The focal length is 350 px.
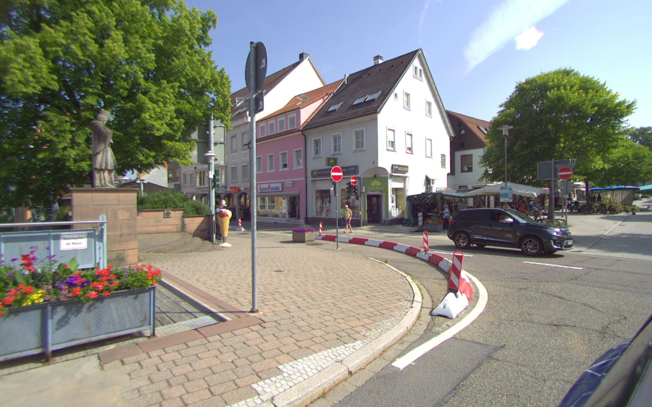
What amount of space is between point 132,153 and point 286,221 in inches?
732

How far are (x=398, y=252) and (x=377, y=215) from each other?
1615cm

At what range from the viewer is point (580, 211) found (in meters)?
33.2

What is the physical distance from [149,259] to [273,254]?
348cm

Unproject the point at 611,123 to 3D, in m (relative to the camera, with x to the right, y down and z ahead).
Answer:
(15.91, -4.30, 19.52)

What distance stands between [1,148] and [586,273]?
61.1 ft

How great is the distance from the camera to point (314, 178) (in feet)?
91.5

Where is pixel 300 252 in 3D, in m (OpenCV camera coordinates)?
(-0.84, 1.56, 11.34)

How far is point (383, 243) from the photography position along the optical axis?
1418 centimetres

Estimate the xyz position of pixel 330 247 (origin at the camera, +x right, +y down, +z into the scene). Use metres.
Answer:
(0.17, 1.74, 14.15)

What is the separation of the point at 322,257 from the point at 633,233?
17577mm

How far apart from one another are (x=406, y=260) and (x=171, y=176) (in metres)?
65.9

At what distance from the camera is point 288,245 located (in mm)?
14448

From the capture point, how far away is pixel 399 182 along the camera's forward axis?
84.5 feet

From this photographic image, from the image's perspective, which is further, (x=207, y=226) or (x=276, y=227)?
(x=276, y=227)

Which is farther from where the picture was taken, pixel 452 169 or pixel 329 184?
pixel 452 169

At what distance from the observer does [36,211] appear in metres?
13.9

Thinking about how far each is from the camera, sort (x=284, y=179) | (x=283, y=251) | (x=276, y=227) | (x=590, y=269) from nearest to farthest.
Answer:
(x=590, y=269)
(x=283, y=251)
(x=276, y=227)
(x=284, y=179)

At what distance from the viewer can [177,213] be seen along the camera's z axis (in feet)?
48.8

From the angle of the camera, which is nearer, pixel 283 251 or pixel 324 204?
pixel 283 251

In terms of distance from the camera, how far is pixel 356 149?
977 inches

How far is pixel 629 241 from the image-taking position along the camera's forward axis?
1528cm

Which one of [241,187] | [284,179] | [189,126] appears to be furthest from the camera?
[241,187]
